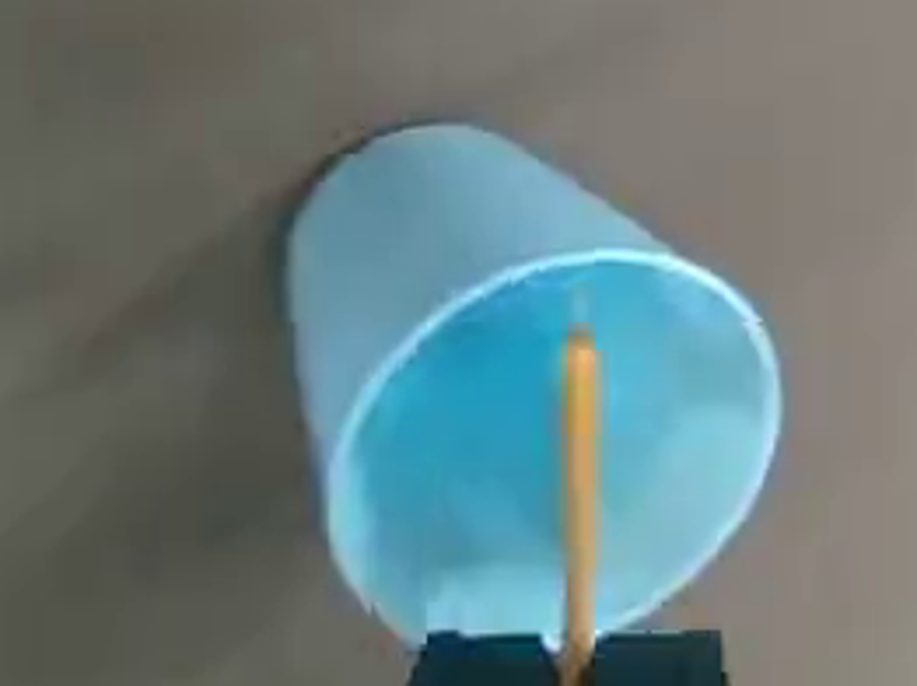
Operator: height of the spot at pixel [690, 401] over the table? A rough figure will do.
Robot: about 0.06 metres
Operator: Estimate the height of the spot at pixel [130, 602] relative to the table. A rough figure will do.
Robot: about 0.00 metres
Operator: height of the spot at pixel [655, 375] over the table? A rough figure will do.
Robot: about 0.05 metres
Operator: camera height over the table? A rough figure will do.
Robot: about 0.26 metres
